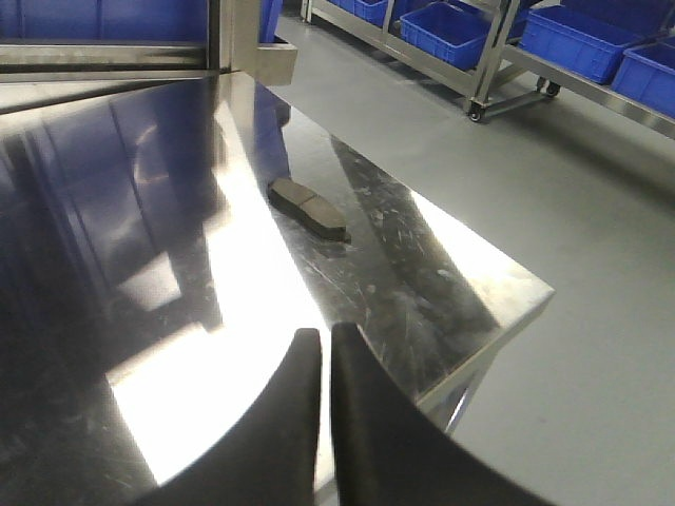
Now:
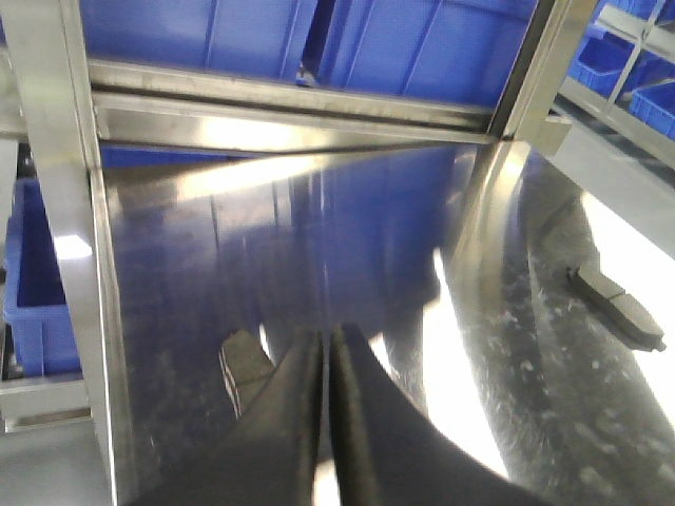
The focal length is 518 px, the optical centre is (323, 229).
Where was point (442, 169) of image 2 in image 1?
[150, 110]
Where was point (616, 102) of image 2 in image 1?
[389, 31]
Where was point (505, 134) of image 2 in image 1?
[222, 66]
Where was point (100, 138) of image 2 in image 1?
out of view
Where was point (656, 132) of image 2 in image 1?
[425, 53]
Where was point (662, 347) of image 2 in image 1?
[348, 238]
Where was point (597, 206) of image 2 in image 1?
[306, 122]
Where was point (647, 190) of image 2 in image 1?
[426, 107]
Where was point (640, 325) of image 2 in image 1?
[324, 222]
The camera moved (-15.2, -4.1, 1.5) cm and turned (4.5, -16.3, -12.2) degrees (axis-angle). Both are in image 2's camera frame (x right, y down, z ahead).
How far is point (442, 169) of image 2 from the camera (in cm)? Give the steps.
In image 1: (150, 110)
Lens distortion: small
Corrected for the turn = (150, 110) rotated by (-4.5, 16.3, 12.2) degrees = (327, 140)
Parallax in x = 327 - 442 = -115 px
Pixels from centre = 327 - 323 = 4 px
Depth = (focal length * move right - pixels from centre * move ahead) / parallax = (518 * (-15.2) - 4 * 1.5) / (-115) = (-7873.6 - 6) / (-115) = -7879.6 / (-115) = 68.5 cm
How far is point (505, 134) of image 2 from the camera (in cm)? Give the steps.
In image 1: (222, 66)
Lens distortion: small
Corrected for the turn = (222, 66) rotated by (-4.5, 16.3, 12.2) degrees = (402, 109)
Parallax in x = 402 - 505 = -103 px
Pixels from centre = 402 - 323 = 79 px
Depth = (focal length * move right - pixels from centre * move ahead) / parallax = (518 * (-15.2) - 79 * 1.5) / (-103) = (-7873.6 - 118.5) / (-103) = -7992.1 / (-103) = 77.6 cm
